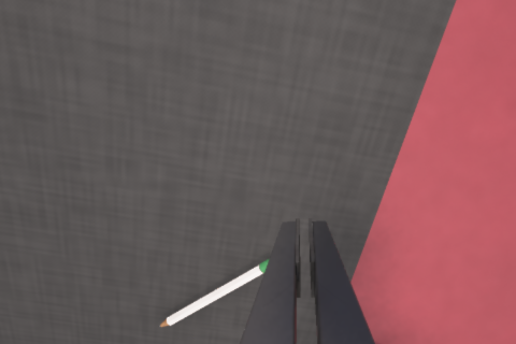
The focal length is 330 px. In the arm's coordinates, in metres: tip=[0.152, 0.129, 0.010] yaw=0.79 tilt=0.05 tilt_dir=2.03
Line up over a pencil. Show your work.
Pencil: pixel (216, 294)
Where the gripper would land: (299, 129)
Error right in the picture ≈ -0.068 m
Error up in the picture ≈ -0.134 m
Picture right, in the arm's axes = (cos(yaw), sin(yaw)) = (cos(0.79), sin(0.79)) = (0.704, 0.710)
Picture up, in the arm's axes = (-sin(yaw), cos(yaw)) = (-0.710, 0.704)
Move = error right · picture right + error up · picture up = -0.068 · (0.704, 0.710) + (-0.134) · (-0.710, 0.704) = (0.047, -0.143) m
Goal = tip + move = (0.152, 0.129) + (0.047, -0.143) = (0.199, -0.014) m
Distance to move = √(0.047² + (-0.143)²) = 0.151 m
Lined up to begin with (within 0.02 m)? 0.151 ≥ 0.02, so no
